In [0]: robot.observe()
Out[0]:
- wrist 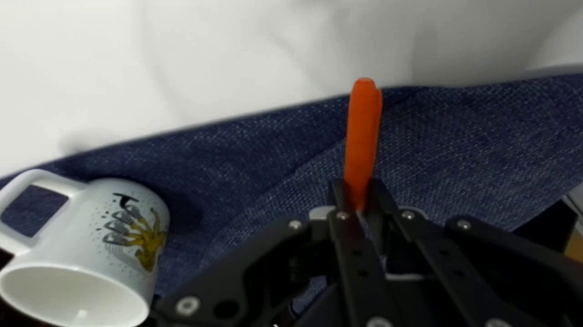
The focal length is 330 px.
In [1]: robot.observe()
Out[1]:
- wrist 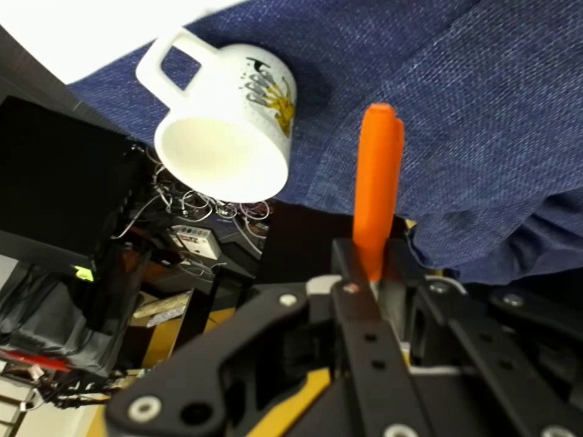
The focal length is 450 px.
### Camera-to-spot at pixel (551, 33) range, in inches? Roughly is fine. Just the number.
11

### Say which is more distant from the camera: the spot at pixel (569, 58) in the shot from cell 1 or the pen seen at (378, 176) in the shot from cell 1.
spot at pixel (569, 58) in the shot from cell 1

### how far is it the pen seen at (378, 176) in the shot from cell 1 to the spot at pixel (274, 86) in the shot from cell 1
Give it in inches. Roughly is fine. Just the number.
6

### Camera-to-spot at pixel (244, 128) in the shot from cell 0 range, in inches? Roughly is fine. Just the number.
9

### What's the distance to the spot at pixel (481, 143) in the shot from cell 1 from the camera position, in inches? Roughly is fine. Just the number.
14

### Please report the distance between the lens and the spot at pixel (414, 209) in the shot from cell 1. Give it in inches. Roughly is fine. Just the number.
18

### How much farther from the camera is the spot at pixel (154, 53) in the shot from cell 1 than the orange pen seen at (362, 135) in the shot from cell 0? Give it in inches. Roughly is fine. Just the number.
4

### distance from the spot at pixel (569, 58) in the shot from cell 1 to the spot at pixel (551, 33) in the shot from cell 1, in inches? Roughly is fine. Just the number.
1

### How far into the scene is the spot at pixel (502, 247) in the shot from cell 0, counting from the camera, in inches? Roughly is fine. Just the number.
4

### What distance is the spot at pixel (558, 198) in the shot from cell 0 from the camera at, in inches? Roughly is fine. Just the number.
11

